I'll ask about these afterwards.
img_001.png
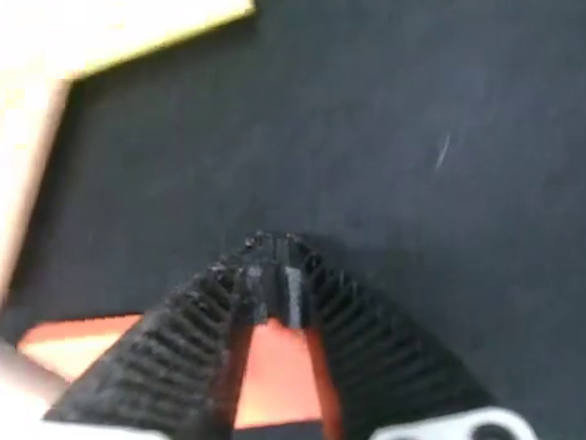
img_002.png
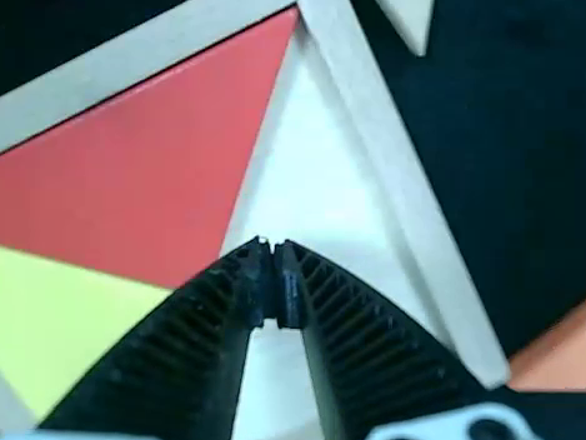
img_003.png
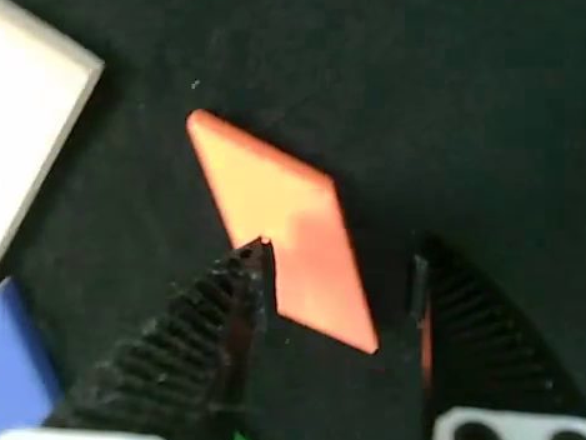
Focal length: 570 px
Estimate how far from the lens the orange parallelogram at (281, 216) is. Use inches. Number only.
5.5
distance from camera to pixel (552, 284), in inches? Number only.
6.0
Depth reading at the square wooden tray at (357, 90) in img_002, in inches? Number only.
5.2
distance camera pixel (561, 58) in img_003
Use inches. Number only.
4.9
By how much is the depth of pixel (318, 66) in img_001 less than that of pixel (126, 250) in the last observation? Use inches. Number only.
1.6
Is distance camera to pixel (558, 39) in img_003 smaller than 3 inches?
nope
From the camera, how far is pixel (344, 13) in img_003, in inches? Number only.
4.7
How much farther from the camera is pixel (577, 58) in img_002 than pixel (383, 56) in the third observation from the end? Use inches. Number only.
1.1
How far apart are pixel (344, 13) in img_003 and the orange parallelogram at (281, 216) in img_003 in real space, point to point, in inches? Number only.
2.0
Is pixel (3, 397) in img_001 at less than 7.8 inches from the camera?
yep
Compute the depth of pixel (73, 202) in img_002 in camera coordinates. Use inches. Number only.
5.2
